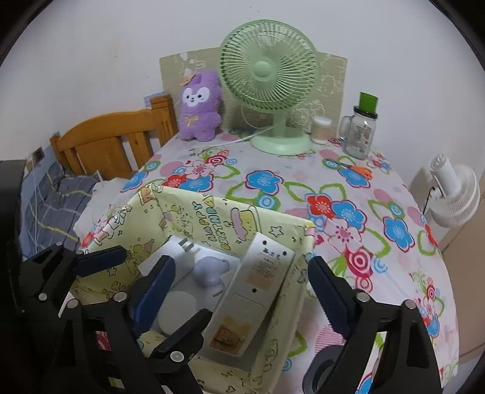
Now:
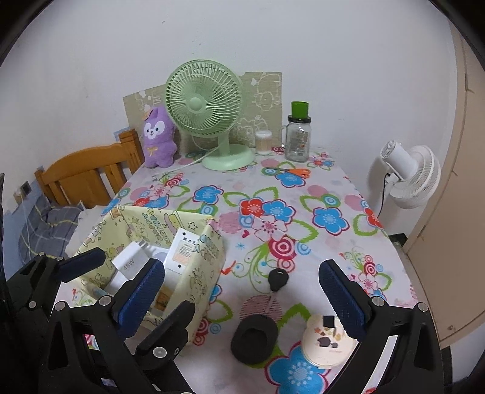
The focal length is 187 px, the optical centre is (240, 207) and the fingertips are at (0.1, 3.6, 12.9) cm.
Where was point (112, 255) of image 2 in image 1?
[138, 255]
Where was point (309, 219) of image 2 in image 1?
[380, 229]
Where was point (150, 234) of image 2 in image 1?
[198, 231]
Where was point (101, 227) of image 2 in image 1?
[123, 216]
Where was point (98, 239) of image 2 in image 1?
[118, 233]
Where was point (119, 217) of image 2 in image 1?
[152, 202]
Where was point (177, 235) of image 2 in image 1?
[253, 243]
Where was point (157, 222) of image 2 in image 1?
[215, 217]
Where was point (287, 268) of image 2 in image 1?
[365, 288]
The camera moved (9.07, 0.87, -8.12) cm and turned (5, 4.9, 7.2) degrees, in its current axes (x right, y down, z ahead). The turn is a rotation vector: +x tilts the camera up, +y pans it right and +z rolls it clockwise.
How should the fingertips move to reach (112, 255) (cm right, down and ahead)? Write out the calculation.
Match in image 1: (138, 255)
Lens distortion: too large to triangulate
Estimated depth ~ 26.5 cm
Right of the camera ~ -22.5 cm
Down from the camera ~ 8.4 cm
Offset = (right, down, depth) - fingertips = (-22.5, 8.4, 26.5) - (0.1, 3.6, 12.9) = (-22.6, 4.8, 13.6) cm
Would closing now pinch that exact spot? no
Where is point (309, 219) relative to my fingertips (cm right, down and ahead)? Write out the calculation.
Match in image 1: (380, 229)
Lens distortion: too large to triangulate
Estimated depth ~ 36.0 cm
Right of the camera ~ 13.9 cm
Down from the camera ~ 2.4 cm
Offset = (right, down, depth) - fingertips = (13.9, 2.4, 36.0) - (0.1, 3.6, 12.9) = (13.8, -1.2, 23.1) cm
Would closing now pinch that exact spot? no
